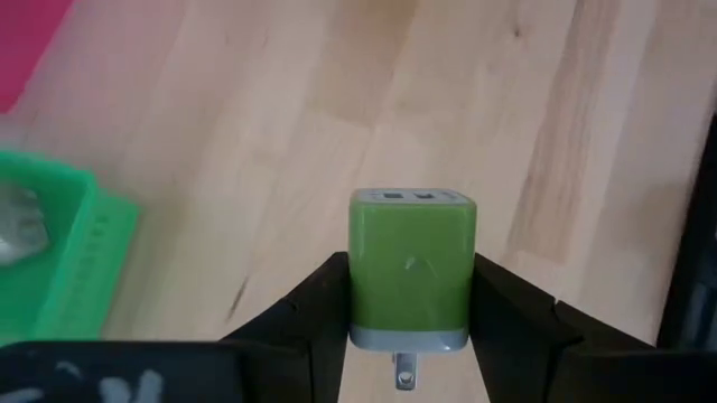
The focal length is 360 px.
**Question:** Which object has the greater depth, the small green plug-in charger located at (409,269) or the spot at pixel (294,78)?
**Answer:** the spot at pixel (294,78)

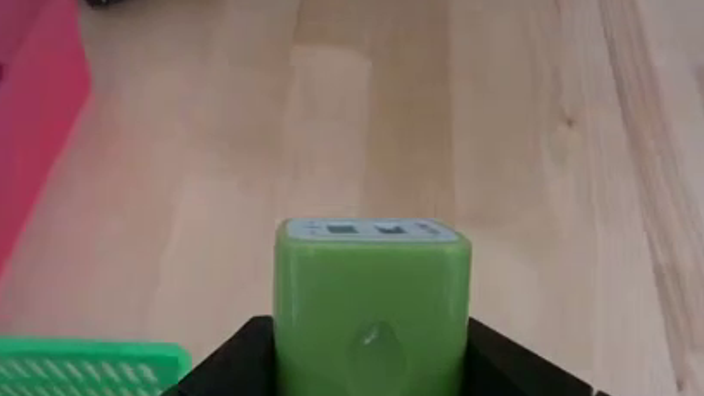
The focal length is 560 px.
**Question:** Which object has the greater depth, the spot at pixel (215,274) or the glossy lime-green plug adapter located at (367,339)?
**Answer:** the spot at pixel (215,274)

